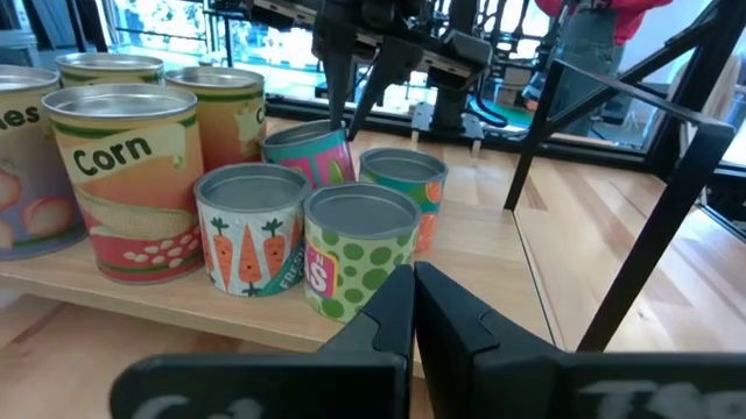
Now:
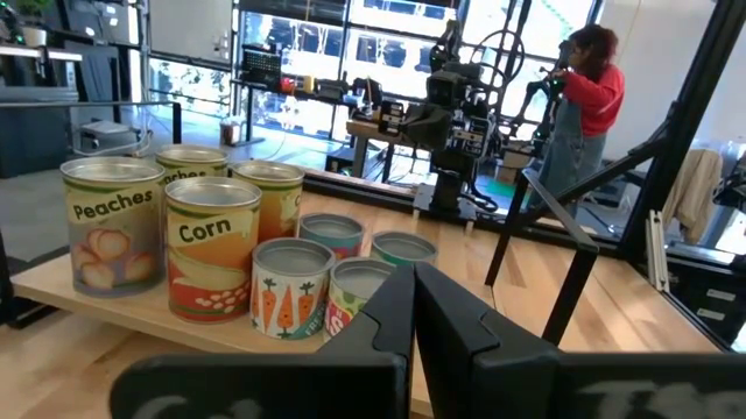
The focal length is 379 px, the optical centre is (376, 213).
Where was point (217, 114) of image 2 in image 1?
[196, 53]
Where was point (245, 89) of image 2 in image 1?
[220, 20]
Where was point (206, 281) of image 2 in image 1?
[134, 228]
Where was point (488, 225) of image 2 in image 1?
[498, 143]
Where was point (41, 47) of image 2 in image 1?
out of view
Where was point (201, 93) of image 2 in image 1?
[176, 31]
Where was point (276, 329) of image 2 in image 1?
[240, 285]
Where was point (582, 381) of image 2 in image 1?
on the gripper
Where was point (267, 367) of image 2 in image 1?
on the gripper
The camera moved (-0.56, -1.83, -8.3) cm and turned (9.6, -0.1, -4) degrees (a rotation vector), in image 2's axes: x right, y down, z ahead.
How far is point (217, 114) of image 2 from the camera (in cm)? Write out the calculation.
In image 1: (196, 53)
Lens distortion: small
Corrected for the turn = (196, 53) rotated by (-9.6, 0.1, 4) degrees = (216, 112)
Shift in y = 112 - 114 = -2 px, too small to triangulate
Estimated depth: about 403.9 cm
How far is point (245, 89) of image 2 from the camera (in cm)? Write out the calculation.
In image 1: (220, 20)
Lens distortion: small
Corrected for the turn = (220, 20) rotated by (-9.6, 0.1, 4) degrees = (242, 85)
Shift in y = 85 - 89 = -4 px, too small to triangulate
Estimated depth: about 387.2 cm
